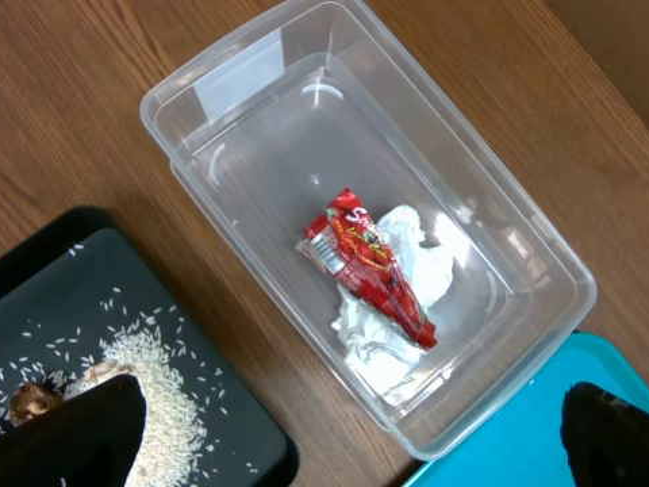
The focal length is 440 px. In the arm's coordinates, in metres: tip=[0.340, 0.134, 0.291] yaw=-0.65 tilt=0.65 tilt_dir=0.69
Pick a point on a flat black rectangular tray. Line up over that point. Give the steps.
Flat black rectangular tray: pixel (15, 305)
Going straight down, the gripper lands at: (295, 342)
Gap right in the image ~ -0.228 m
Gap up in the image ~ 0.027 m
Image right, in the arm's axes = (cos(yaw), sin(yaw)) = (cos(-0.65), sin(-0.65)) = (0.796, -0.605)
Image up, in the arm's axes = (-sin(yaw), cos(yaw)) = (0.605, 0.796)
Move = gap right * image right + gap up * image up = -0.228 * (0.796, -0.605) + 0.027 * (0.605, 0.796) = (-0.165, 0.159) m
Target = tip + move = (0.340, 0.134) + (-0.165, 0.159) = (0.175, 0.293) m
Length of the move = sqrt((-0.165)**2 + 0.159**2) = 0.229 m
Lined up before the move (within 0.02 m)? 0.229 >= 0.02, so no
